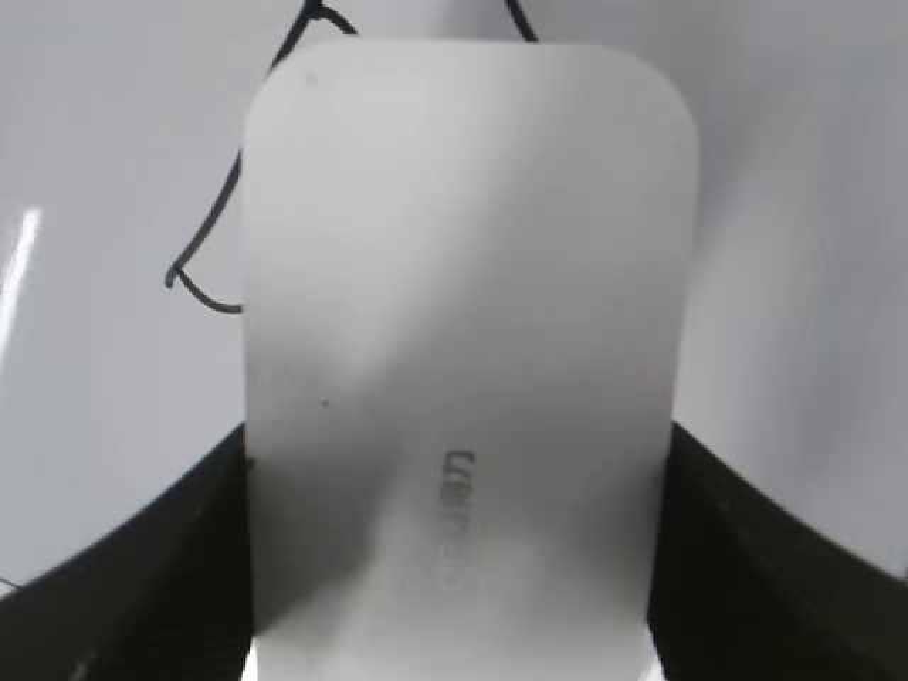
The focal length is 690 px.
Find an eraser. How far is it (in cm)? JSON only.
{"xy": [468, 284], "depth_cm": 9.8}
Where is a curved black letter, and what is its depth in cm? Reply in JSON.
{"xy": [209, 301], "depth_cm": 21.2}
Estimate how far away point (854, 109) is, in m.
0.19
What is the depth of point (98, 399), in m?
0.22
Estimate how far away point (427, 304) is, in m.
0.10
